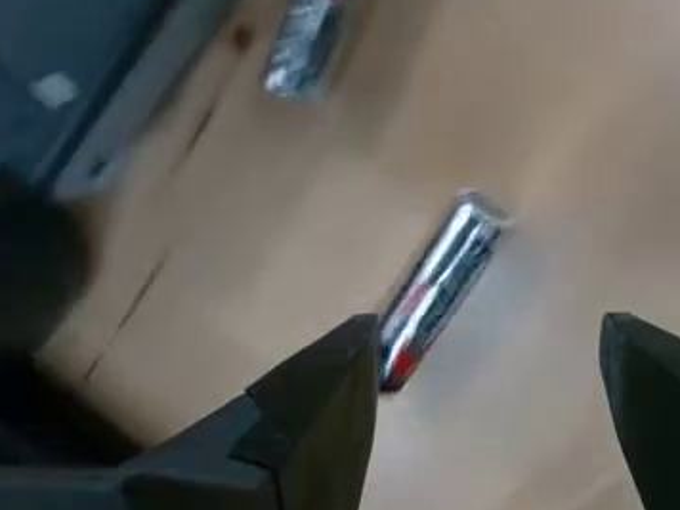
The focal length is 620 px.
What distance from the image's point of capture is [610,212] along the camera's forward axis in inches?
4.81

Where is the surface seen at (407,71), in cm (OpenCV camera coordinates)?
(1.4, -3.8, 12.8)

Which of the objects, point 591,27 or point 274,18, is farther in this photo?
point 274,18

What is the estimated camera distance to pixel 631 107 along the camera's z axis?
0.114 metres

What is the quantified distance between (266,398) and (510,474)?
3.98 inches

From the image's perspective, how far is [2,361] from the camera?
17.6cm

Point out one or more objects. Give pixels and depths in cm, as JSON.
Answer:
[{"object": "silvery battery", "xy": [440, 289], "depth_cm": 13.3}]

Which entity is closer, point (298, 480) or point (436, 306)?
point (298, 480)

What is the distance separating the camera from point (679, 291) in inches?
4.80

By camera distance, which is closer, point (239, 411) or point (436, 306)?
point (239, 411)

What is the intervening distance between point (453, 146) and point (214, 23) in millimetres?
57

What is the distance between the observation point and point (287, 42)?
0.401ft

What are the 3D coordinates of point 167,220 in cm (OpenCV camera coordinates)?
(-4.2, -0.9, 16.2)

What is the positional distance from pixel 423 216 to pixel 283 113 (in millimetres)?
39

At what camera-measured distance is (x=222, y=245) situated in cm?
15.9

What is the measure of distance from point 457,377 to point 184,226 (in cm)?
7.7

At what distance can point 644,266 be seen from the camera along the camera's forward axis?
12.3 cm

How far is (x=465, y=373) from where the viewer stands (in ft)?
0.483
